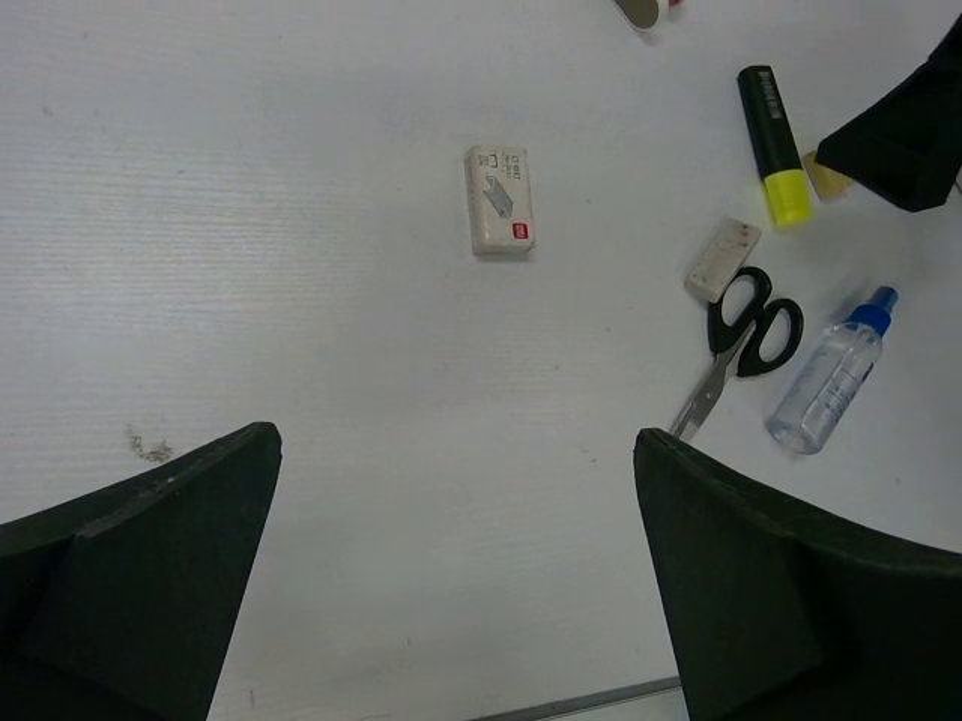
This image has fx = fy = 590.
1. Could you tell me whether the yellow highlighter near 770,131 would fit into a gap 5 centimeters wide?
yes
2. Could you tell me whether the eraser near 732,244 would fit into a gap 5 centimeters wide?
yes
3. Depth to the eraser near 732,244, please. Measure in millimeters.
The depth is 345 millimeters.
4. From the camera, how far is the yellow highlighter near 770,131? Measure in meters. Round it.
0.37 meters, roughly.
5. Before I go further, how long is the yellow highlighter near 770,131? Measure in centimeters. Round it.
I'd say 11 centimeters.
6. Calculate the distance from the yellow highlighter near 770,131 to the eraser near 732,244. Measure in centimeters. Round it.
Estimated: 9 centimeters.
